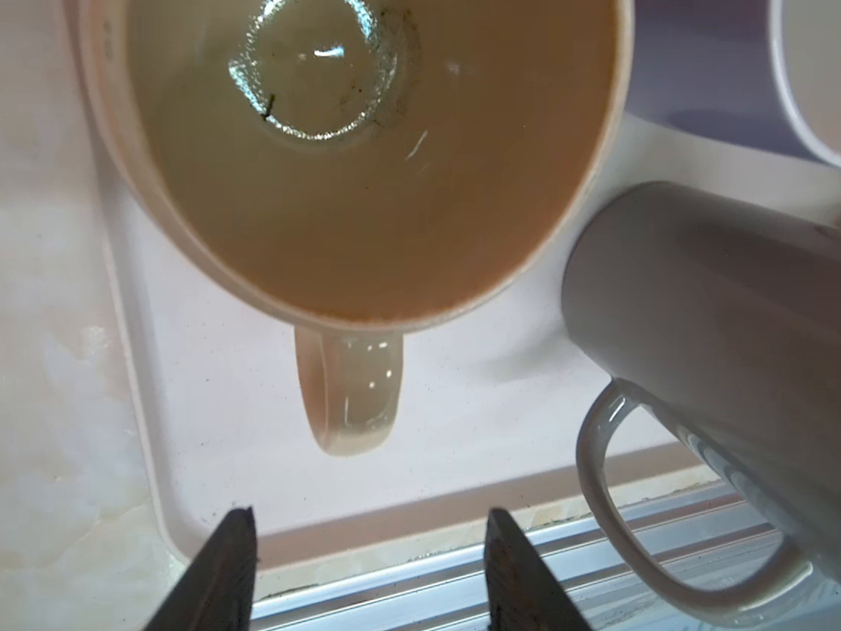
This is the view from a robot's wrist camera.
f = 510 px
- Is the gap between the fingertips and the beige-olive cup at pixel 357,14 smaller than 8cm?
A) No
B) Yes
- A
